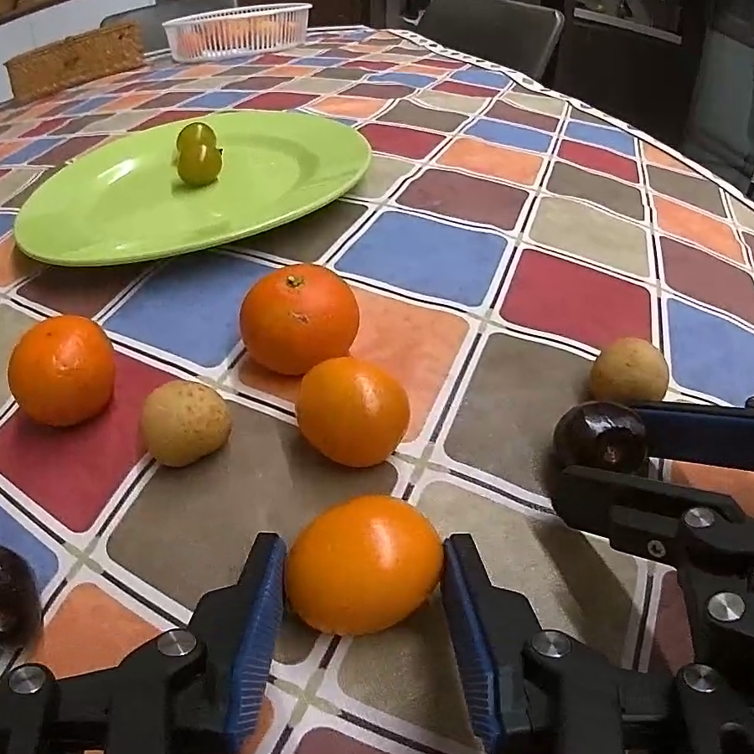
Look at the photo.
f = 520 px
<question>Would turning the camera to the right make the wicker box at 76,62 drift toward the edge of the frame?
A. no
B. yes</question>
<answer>B</answer>
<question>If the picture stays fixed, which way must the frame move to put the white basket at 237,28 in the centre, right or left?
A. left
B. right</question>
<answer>A</answer>
